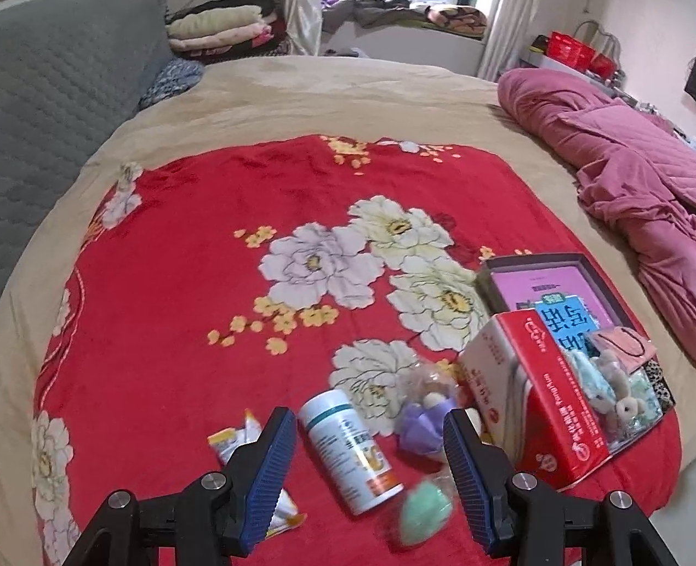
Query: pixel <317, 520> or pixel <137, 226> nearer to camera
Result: Pixel <317, 520> is nearer.
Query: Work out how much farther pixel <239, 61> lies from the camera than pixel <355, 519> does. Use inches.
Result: Pixel <239, 61> is 43.1 in farther back.
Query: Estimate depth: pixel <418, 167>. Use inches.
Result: Approximately 25.0 in.
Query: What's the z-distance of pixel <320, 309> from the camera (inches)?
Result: It's 15.8 in away.
